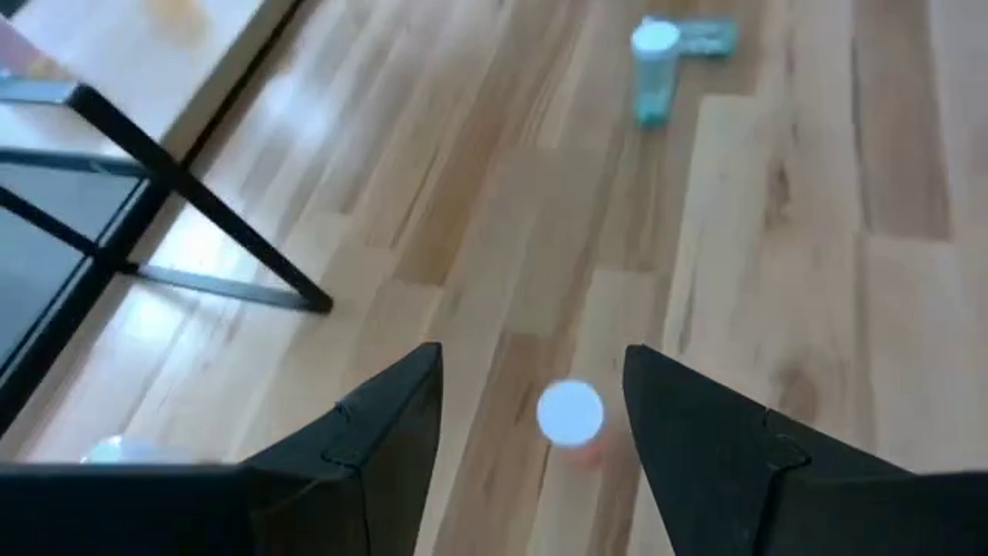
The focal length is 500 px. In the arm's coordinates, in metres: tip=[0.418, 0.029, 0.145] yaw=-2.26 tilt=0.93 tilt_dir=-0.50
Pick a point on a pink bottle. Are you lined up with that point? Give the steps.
Pink bottle: pixel (570, 417)
Spot straight below the gripper: (597, 491)
Error right in the image ≈ -0.005 m
Error up in the image ≈ 0.017 m
Image right, in the arm's axes = (cos(yaw), sin(yaw)) = (cos(-2.26), sin(-2.26)) = (-0.636, -0.772)
Image up, in the arm's axes = (-sin(yaw), cos(yaw)) = (0.772, -0.636)
Move = error right × image right + error up × image up = -0.005 × (-0.636, -0.772) + 0.017 × (0.772, -0.636) = (0.016, -0.007) m
Target = tip + move = (0.418, 0.029) + (0.016, -0.007) = (0.434, 0.022) m
Length of the move = √(0.016² + (-0.007)²) = 0.017 m
Lined up (within 0.02 m)? 0.017 < 0.02, so yes
